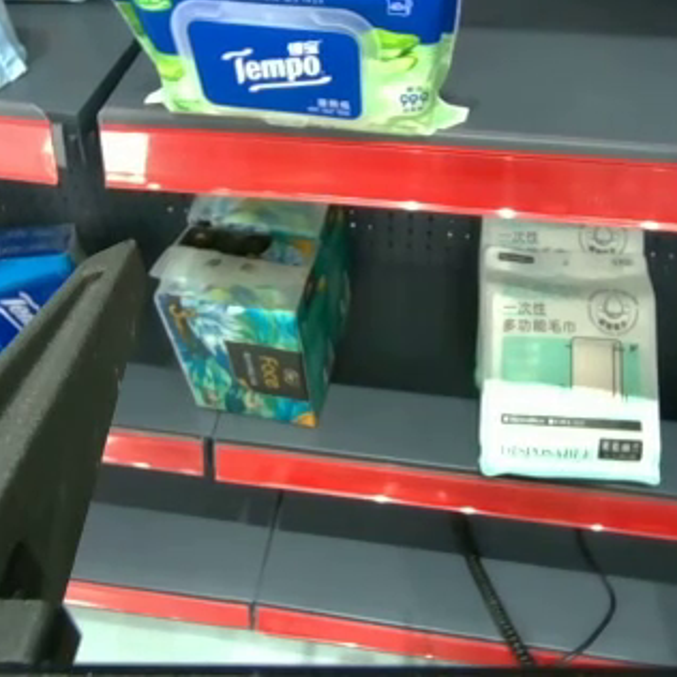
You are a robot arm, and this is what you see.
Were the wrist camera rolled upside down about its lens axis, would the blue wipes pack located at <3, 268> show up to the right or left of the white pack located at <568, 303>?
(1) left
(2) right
2
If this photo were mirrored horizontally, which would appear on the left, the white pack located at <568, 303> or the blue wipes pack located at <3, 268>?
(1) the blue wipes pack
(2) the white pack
2
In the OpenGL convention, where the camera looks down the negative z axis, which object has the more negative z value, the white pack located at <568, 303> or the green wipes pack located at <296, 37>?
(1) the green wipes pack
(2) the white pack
2
